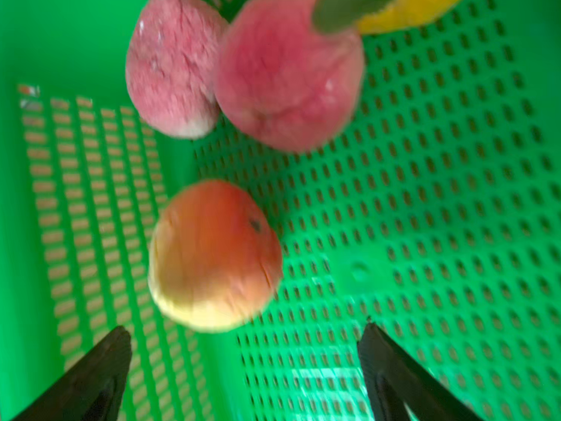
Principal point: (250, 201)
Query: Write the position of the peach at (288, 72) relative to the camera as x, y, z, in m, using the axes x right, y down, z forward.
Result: (0.015, -0.042, 0.092)
